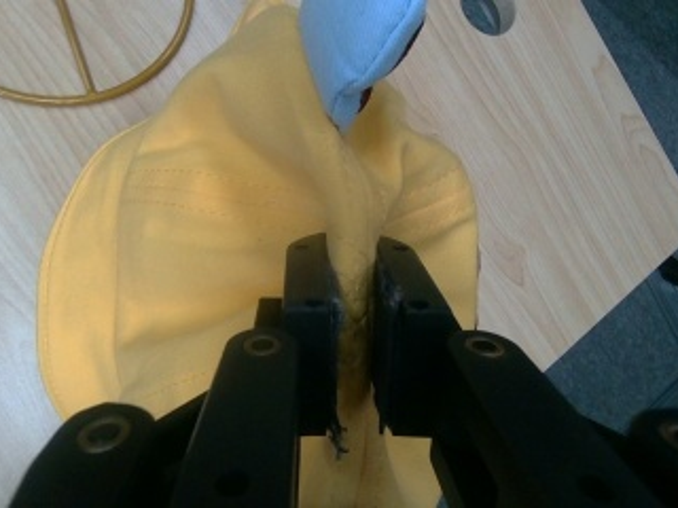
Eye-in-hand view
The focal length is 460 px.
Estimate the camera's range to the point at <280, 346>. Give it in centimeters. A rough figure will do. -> 7 cm
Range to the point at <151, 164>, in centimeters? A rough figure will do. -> 14 cm
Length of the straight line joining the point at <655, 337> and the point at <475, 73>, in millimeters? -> 1164 mm
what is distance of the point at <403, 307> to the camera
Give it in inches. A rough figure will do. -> 3 in
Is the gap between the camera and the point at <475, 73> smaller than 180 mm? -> no
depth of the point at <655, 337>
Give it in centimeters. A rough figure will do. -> 122 cm
